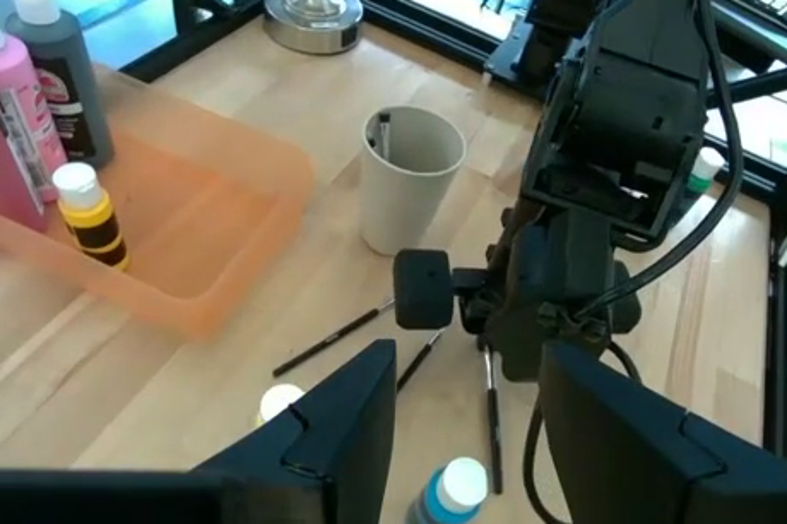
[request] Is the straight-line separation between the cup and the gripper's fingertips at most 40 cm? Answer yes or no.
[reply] yes
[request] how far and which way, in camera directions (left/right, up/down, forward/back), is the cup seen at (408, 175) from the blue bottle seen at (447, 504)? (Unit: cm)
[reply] left 2.4 cm; up 20.5 cm; forward 11.1 cm
